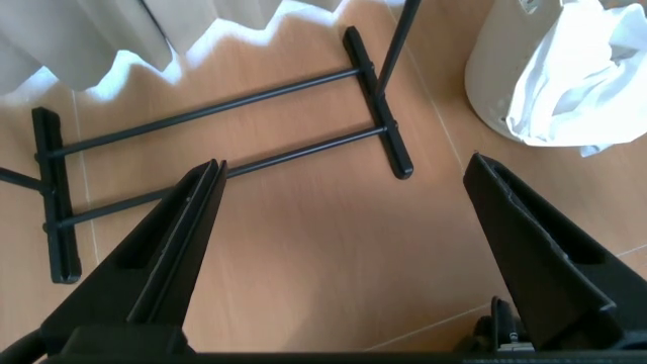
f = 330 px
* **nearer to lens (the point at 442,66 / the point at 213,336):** The point at 213,336.
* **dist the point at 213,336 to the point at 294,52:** 27.3 in.
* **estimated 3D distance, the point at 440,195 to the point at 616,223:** 16.1 in.
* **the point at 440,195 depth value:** 30.1 in.
